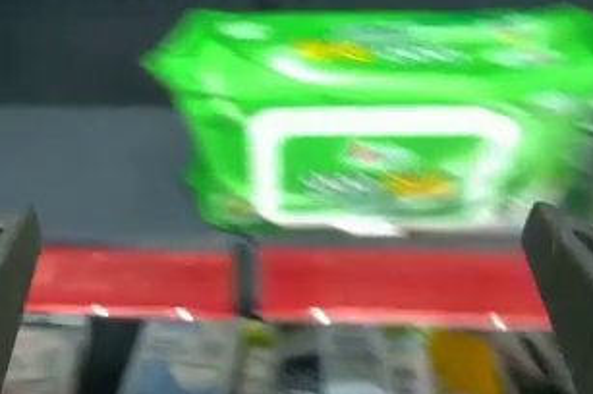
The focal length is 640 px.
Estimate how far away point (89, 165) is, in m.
0.406
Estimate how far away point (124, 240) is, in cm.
35.4
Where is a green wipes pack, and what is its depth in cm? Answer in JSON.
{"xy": [383, 122], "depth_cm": 28.4}
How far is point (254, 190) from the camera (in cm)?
31.9
